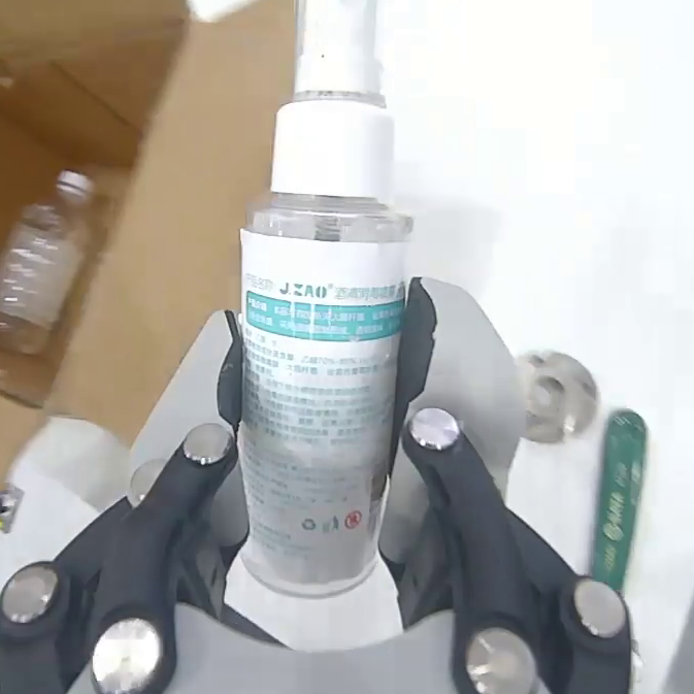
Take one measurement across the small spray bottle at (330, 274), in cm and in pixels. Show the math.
Actual span ≈ 3.5 cm
Edge pixels: (242, 266), (406, 281)
Span in pixels = sqrt((406 - 242)^2 + (281 - 266)^2) = 165 px
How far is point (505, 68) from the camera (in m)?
0.365
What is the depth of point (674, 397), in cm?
27.0
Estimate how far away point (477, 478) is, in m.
0.076
